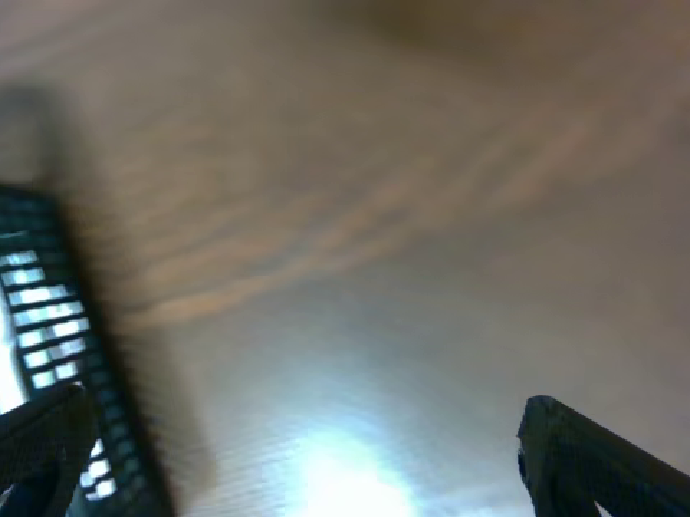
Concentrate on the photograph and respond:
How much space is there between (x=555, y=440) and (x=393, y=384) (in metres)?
0.21

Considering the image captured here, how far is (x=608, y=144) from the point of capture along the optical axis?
0.27m

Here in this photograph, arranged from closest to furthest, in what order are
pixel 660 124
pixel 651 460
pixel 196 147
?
pixel 651 460 < pixel 660 124 < pixel 196 147

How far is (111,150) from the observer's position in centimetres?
30.8

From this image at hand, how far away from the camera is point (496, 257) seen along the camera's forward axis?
280 mm

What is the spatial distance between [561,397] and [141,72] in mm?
333

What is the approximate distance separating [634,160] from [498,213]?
7.6 centimetres

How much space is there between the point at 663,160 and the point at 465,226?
0.11 metres

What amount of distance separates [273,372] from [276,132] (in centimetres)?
15.4

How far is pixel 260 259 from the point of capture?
0.30 m

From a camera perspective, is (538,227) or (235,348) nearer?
(538,227)

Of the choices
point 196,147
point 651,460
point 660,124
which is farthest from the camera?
point 196,147

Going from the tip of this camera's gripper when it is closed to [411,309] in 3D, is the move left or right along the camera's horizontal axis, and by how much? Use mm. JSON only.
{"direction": "right", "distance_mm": 48}

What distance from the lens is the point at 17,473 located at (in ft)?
0.23

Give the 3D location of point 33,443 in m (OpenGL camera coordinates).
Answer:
(-0.053, -0.031, -0.074)

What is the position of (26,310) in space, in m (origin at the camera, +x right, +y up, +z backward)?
(-0.184, -0.030, -0.253)

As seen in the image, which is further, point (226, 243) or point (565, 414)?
point (226, 243)

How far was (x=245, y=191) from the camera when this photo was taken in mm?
297

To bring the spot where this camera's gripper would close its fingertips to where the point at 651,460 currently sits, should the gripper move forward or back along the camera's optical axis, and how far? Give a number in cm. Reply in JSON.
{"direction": "back", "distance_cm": 2.3}

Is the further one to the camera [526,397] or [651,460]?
[526,397]

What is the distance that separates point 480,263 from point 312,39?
0.17 metres

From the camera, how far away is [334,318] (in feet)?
0.96

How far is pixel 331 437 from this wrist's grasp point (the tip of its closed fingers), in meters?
0.22

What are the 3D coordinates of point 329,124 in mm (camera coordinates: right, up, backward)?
(-10, 83, -288)

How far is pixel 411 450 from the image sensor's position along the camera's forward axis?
0.29 metres

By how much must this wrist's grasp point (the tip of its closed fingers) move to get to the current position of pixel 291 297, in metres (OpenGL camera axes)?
(-0.026, 0.009, -0.202)

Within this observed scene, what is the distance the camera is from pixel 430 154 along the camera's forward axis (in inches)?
11.08
